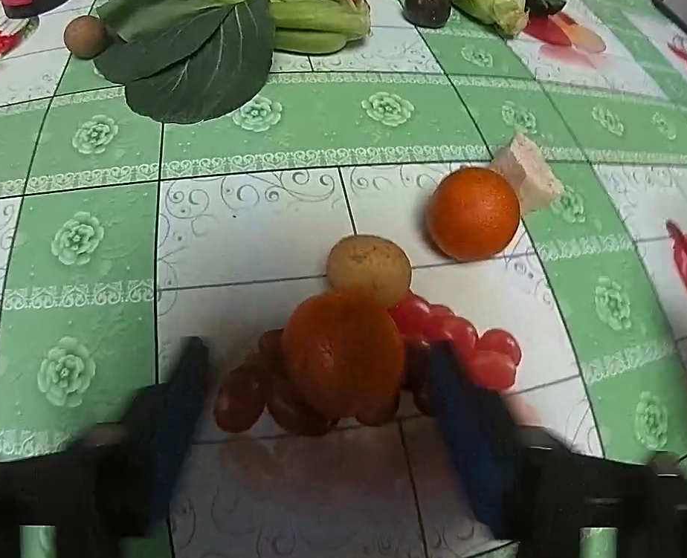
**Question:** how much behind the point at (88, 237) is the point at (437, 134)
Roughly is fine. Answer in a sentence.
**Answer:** The extra depth of the point at (437, 134) over the point at (88, 237) is 2 inches.

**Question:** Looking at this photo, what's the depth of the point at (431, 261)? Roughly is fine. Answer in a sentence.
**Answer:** The point at (431, 261) has a depth from the camera of 6 inches.

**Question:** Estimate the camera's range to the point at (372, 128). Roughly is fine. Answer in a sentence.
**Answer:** The camera depth at the point at (372, 128) is 7 inches.

